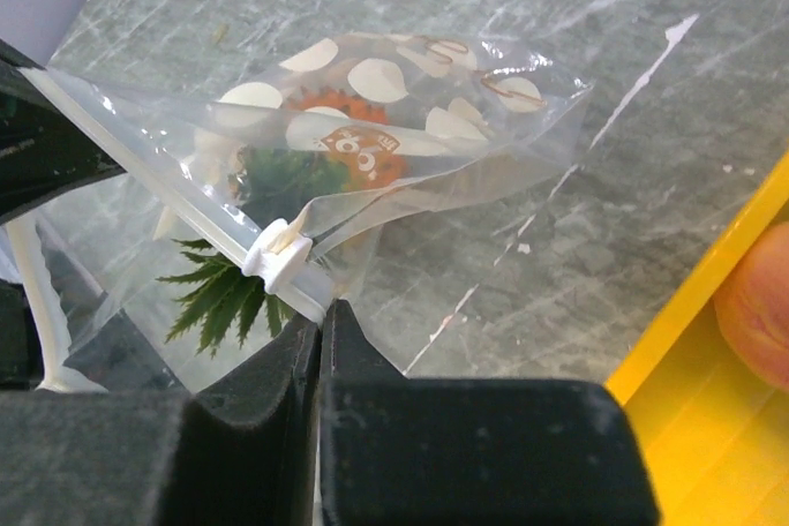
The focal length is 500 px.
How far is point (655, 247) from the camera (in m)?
0.30
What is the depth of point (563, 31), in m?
0.34
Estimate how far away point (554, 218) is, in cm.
32.2
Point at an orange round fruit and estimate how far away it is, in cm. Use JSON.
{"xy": [772, 295], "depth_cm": 21.6}
